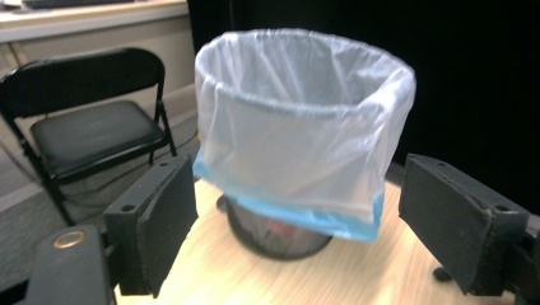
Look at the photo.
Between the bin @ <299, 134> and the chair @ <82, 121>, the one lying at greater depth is the chair.
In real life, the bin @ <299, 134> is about 13.0 in long.
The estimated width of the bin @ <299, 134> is 8.2 in.
